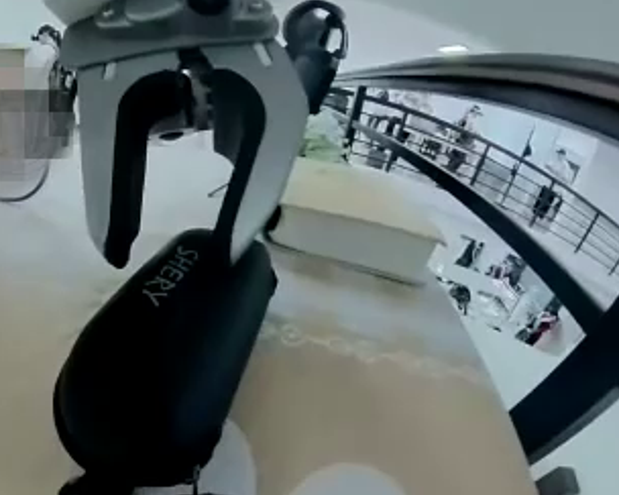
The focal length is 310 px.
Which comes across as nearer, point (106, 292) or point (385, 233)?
point (106, 292)

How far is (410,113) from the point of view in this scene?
4.10 m

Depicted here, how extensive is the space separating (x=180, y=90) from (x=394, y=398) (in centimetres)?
19.7

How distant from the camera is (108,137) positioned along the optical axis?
0.12 metres

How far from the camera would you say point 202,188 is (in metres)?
0.39

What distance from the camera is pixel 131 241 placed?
12.4cm

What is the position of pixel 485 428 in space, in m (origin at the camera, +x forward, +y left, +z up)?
(0.170, -0.117, -0.100)

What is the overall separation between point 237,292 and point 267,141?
0.07 meters

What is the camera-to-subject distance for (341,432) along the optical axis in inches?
5.39

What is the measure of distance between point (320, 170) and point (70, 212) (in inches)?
11.38

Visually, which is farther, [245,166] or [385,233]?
[385,233]

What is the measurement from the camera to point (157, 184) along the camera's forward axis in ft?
1.24

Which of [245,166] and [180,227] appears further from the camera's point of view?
[180,227]

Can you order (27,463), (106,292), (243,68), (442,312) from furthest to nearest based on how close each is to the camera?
(442,312)
(106,292)
(243,68)
(27,463)

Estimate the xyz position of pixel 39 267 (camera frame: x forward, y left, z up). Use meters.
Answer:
(0.177, 0.198, -0.002)

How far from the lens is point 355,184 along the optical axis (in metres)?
0.37

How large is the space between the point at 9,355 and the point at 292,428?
0.16m

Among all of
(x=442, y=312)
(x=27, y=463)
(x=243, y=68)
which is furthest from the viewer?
(x=442, y=312)

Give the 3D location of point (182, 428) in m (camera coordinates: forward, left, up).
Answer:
(0.090, 0.043, -0.064)

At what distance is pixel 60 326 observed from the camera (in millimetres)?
136

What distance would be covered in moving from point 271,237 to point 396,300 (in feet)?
0.39

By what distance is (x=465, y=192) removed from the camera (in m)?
0.57

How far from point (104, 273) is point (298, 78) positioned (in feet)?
0.57
